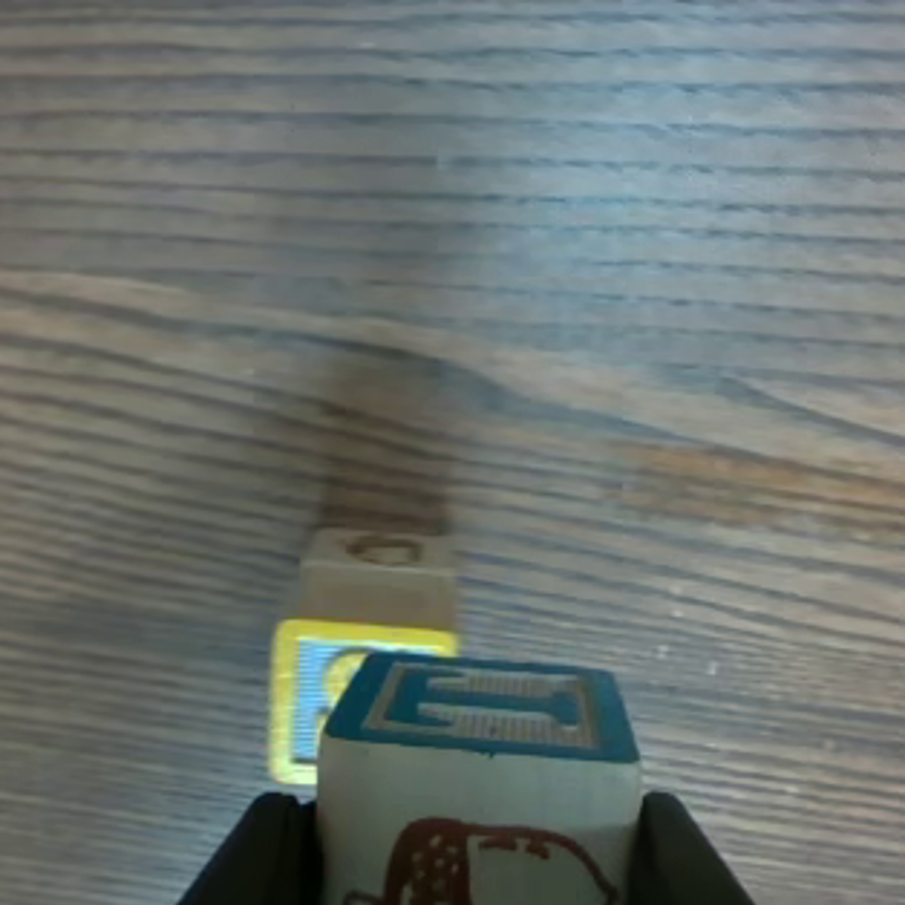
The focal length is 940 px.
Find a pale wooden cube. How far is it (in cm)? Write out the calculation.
Pixel: (479, 782)
Edge pixels: (321, 843), (627, 855)
Apparent size = √((627 − 321)² + (855 − 843)²) = 306 px
Physical size ≈ 2.8 cm
Depth = focal length × physical size / apparent size = 940 × 2.8 / 306 = 8.6 cm
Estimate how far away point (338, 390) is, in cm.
20.7
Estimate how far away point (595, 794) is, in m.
0.085
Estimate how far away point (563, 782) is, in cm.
8.5
